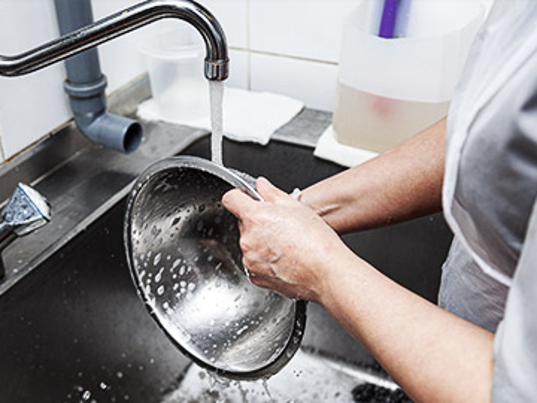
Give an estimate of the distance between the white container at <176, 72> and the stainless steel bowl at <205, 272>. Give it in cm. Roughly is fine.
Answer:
It's about 42 cm.
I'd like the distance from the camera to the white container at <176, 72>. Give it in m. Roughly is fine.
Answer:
1.53 m or so.
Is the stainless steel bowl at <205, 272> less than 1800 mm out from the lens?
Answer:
yes
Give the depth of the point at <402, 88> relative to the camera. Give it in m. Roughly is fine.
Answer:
It's about 1.39 m away.
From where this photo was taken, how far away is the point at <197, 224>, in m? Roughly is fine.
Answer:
1.20 m.
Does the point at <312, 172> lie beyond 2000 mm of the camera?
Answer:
no
